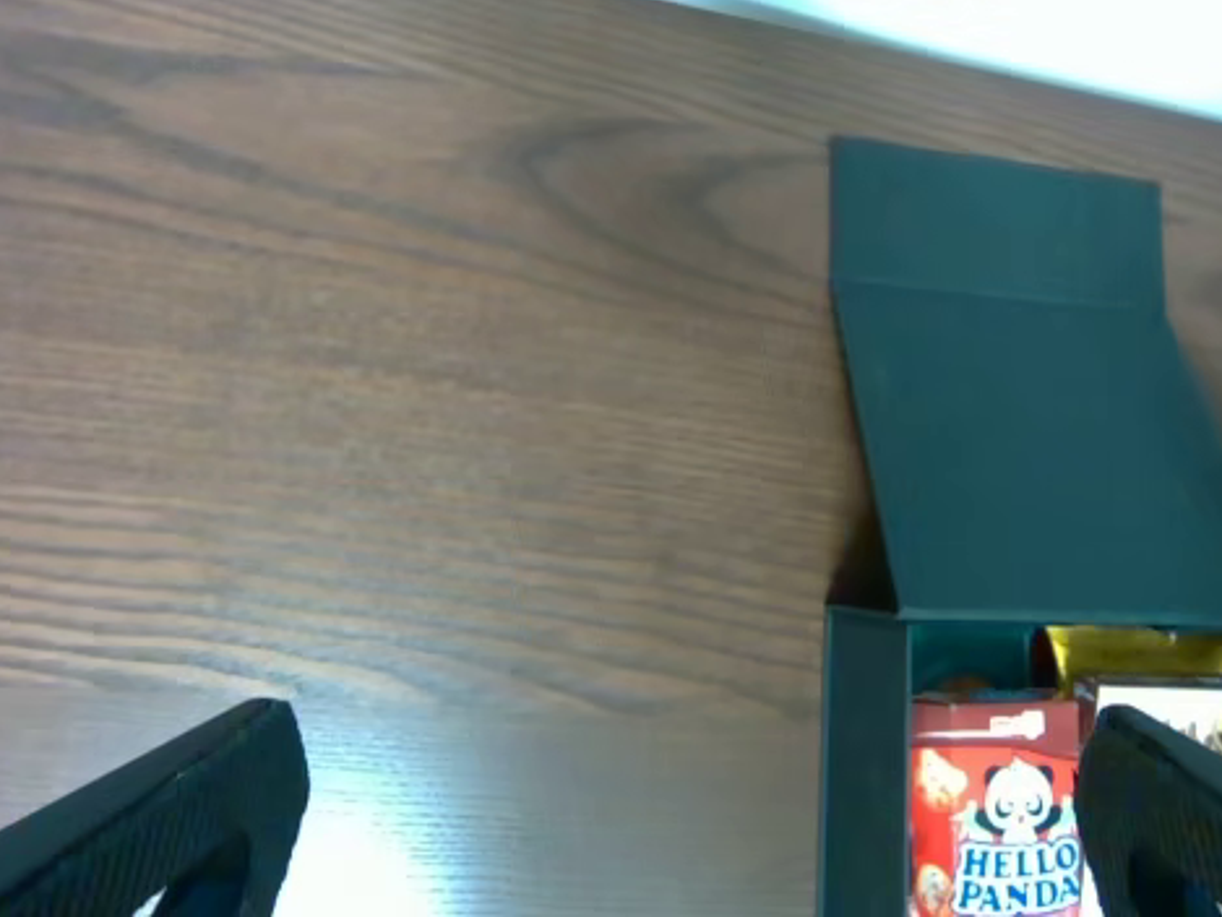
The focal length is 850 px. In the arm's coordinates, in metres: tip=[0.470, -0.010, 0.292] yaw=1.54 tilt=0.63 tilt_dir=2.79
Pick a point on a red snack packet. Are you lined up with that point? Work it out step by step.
Red snack packet: pixel (994, 751)
Going straight down, the gripper lands at: (530, 611)
Gap right in the image ~ 0.175 m
Gap up in the image ~ -0.050 m
Image right, in the arm's axes = (cos(yaw), sin(yaw)) = (cos(1.54), sin(1.54)) = (0.031, 1.000)
Image up, in the arm's axes = (-sin(yaw), cos(yaw)) = (-1.000, 0.031)
Move = gap right * image right + gap up * image up = 0.175 * (0.031, 1.000) + (-0.050) * (-1.000, 0.031) = (0.055, 0.173) m
New position = tip + move = (0.470, -0.010) + (0.055, 0.173) = (0.525, 0.163) m
Distance to move = sqrt(0.055**2 + 0.173**2) = 0.182 m
Lined up (within 0.02 m)? 0.182 >= 0.02, so no
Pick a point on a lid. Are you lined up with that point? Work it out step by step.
Lid: pixel (1069, 511)
Going straight down, the gripper lands at: (530, 611)
Gap right in the image ~ 0.235 m
Gap up in the image ~ 0.047 m
Image right, in the arm's axes = (cos(yaw), sin(yaw)) = (cos(1.54), sin(1.54)) = (0.031, 1.000)
Image up, in the arm's axes = (-sin(yaw), cos(yaw)) = (-1.000, 0.031)
Move = gap right * image right + gap up * image up = 0.235 * (0.031, 1.000) + 0.047 * (-1.000, 0.031) = (-0.040, 0.236) m
New position = tip + move = (0.470, -0.010) + (-0.040, 0.236) = (0.430, 0.226) m
Distance to move = sqrt((-0.040)**2 + 0.236**2) = 0.239 m
Lined up (within 0.02 m)? 0.239 >= 0.02, so no
